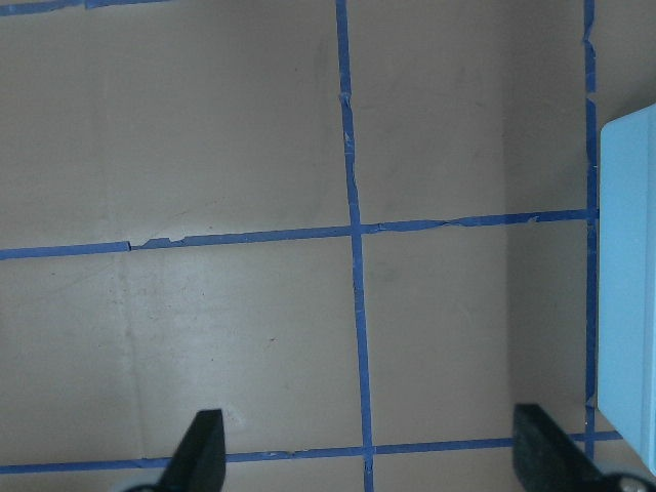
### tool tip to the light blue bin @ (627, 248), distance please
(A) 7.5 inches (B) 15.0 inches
(B) 15.0 inches

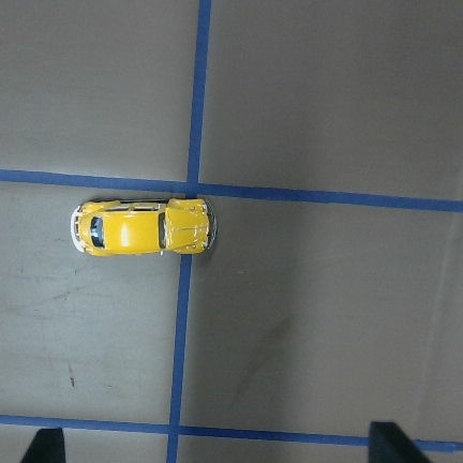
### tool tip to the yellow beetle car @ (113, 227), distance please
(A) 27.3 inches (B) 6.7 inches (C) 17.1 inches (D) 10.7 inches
(D) 10.7 inches

